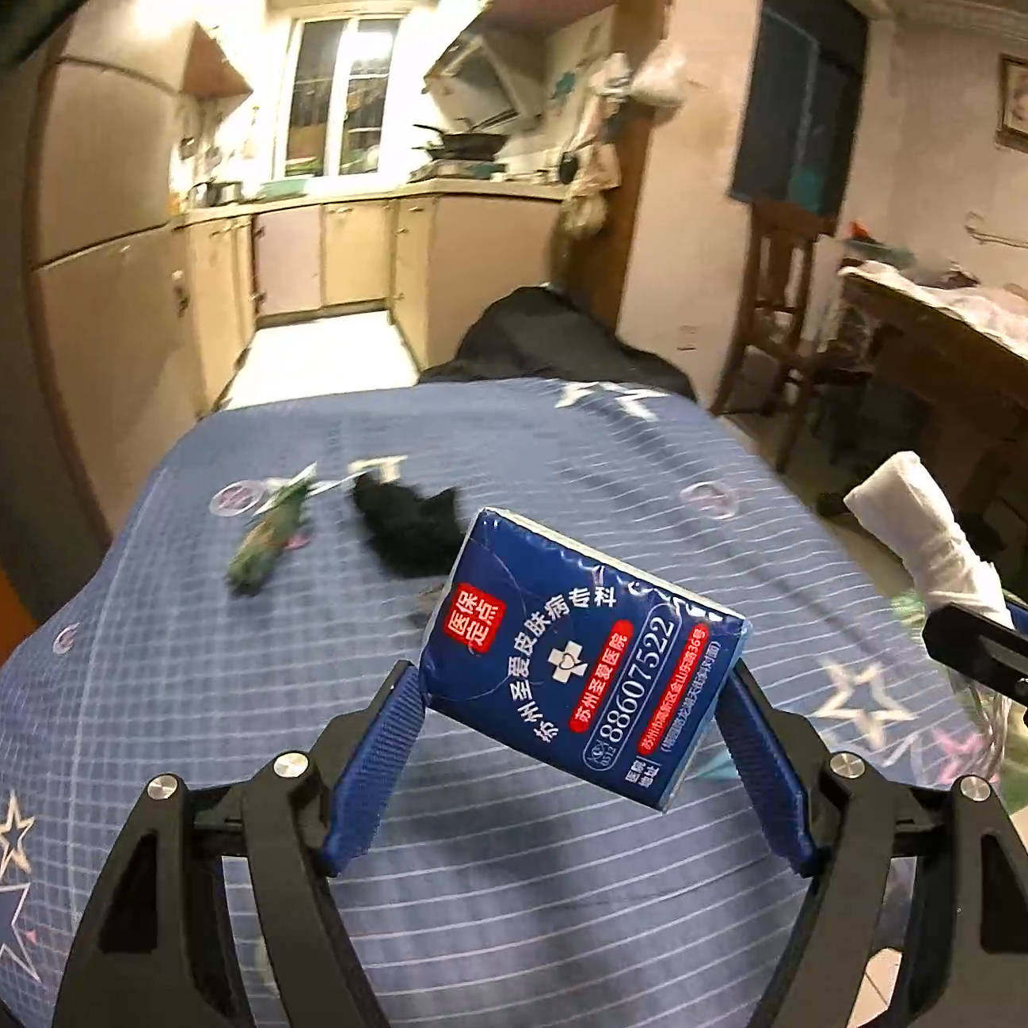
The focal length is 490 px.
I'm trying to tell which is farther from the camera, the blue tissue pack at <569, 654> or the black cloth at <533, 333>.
The black cloth is further.
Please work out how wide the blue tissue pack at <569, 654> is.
That'd be about 6.7 centimetres.
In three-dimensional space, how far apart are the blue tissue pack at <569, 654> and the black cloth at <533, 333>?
Roughly 136.5 centimetres in a straight line.
